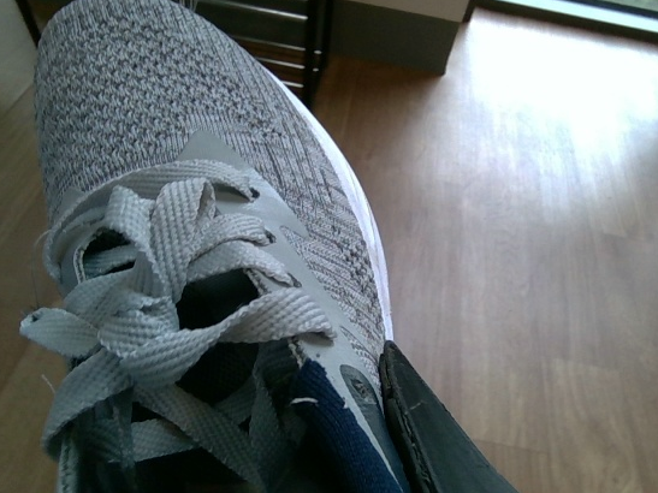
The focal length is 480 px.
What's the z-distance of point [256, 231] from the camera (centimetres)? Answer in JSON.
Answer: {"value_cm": 9.4}
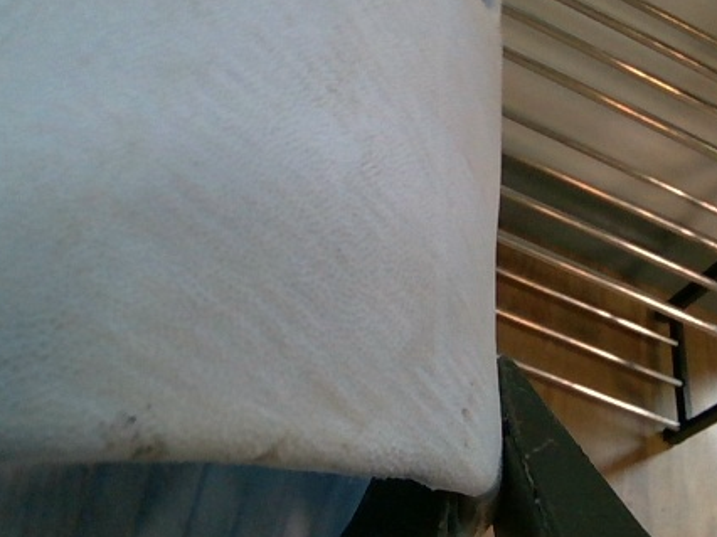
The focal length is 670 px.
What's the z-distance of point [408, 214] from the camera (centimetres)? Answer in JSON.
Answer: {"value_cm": 7.0}
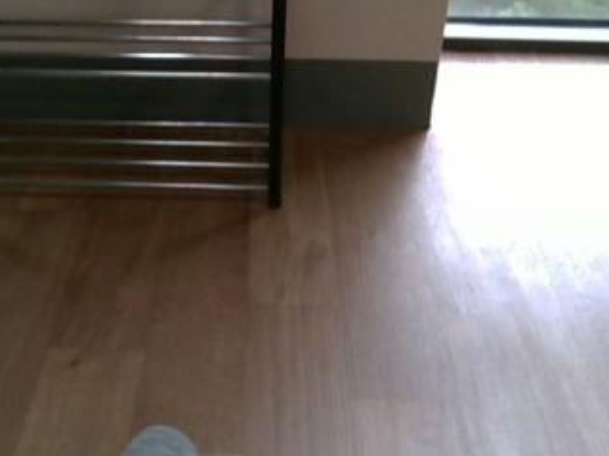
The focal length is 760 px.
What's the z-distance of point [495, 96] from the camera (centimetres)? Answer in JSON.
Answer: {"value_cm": 135.1}
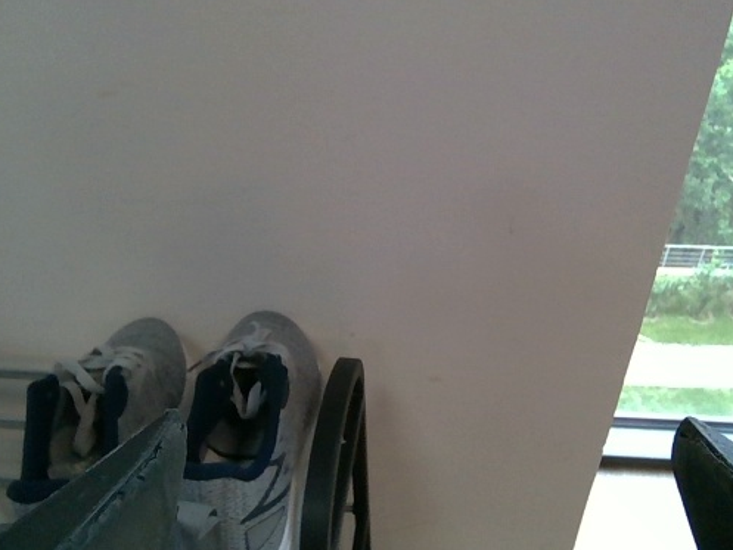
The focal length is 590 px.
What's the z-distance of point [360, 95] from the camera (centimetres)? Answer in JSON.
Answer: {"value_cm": 43.2}
